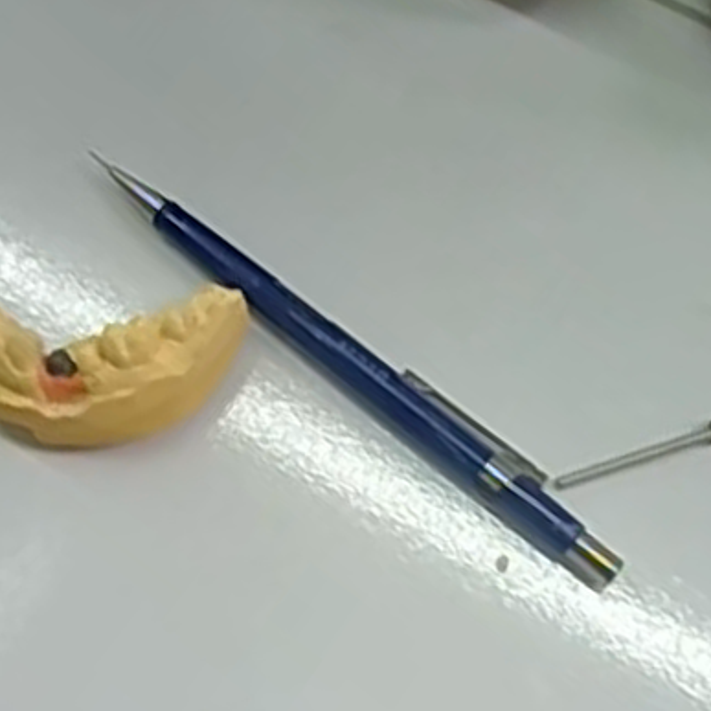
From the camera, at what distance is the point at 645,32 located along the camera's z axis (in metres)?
0.290

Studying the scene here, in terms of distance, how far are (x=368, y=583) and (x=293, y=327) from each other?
54mm

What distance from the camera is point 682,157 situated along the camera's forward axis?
28.0 centimetres

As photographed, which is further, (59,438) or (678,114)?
(678,114)

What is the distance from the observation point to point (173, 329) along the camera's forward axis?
0.808 feet

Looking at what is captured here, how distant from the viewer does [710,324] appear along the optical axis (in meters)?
0.267

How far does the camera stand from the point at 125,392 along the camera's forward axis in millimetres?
246

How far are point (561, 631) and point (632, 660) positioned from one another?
0.049 feet

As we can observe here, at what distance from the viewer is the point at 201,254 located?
270mm

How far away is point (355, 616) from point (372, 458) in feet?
0.102

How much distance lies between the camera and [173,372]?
0.246 metres

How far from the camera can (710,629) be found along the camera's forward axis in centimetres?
24.8

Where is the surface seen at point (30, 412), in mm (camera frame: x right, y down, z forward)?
(-63, 11, 249)

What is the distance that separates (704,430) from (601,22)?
0.102 m

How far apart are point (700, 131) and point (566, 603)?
112 millimetres

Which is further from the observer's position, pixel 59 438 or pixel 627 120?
pixel 627 120

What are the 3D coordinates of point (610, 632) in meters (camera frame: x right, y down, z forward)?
(0.050, 0.054, 0.248)

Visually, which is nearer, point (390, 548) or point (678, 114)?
point (390, 548)

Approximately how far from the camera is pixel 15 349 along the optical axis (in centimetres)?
24.6

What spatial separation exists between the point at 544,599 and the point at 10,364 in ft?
0.375

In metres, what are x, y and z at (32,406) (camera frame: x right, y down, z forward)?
(-0.063, 0.010, 0.249)
